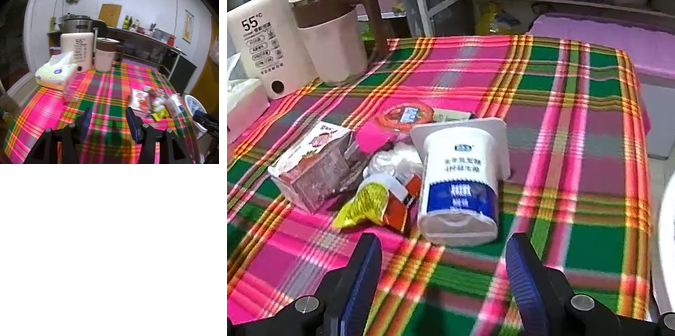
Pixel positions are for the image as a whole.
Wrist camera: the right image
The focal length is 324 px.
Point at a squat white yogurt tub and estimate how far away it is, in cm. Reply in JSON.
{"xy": [459, 176], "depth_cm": 17.9}
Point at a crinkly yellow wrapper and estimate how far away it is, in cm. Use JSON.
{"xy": [362, 205], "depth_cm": 21.2}
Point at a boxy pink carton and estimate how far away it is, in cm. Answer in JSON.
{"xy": [313, 171], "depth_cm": 23.8}
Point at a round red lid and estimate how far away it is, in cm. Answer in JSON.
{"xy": [404, 116], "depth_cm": 25.1}
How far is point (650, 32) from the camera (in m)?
0.815
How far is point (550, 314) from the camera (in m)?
0.074
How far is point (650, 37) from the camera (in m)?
0.785
